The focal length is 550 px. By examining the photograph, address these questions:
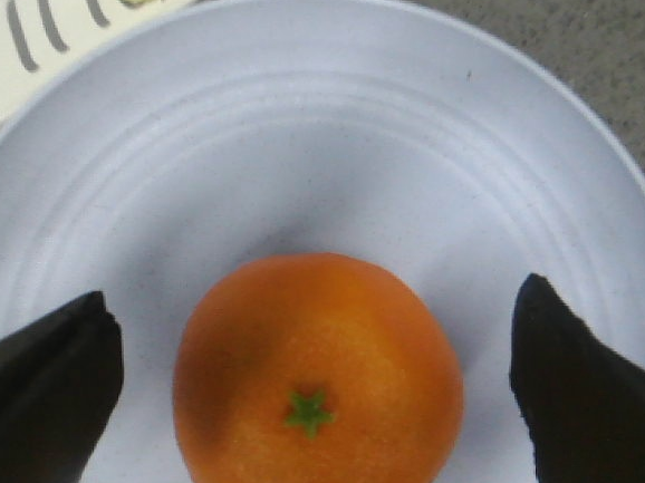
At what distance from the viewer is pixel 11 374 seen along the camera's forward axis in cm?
7.5

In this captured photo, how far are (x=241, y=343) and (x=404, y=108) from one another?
0.348 feet

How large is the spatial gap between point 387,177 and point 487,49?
0.053 meters

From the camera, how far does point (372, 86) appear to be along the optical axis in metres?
0.188

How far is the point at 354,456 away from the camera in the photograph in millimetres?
122

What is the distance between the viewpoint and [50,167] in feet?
0.563

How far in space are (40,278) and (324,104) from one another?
10.8 cm

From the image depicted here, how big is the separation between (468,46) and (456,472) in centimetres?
13.7

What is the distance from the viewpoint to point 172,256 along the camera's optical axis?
7.31 inches

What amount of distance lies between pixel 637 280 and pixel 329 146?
0.357 feet

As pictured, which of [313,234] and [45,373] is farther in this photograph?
[313,234]

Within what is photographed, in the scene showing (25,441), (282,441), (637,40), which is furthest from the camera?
(637,40)

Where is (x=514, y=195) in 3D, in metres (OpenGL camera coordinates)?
(0.067, 0.016, -0.188)

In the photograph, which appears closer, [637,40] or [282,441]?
[282,441]

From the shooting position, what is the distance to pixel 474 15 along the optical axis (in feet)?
0.693

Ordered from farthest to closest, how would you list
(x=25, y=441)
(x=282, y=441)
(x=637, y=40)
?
(x=637, y=40)
(x=282, y=441)
(x=25, y=441)

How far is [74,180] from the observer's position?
177mm

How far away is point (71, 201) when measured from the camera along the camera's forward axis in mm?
178

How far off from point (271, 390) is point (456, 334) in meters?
0.086

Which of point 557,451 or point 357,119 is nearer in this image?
point 557,451

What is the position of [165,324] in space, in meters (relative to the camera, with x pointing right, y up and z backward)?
(-0.051, -0.027, -0.182)

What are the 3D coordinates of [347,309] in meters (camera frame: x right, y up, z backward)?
(0.006, -0.016, -0.128)

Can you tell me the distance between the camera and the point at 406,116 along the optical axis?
0.626 feet
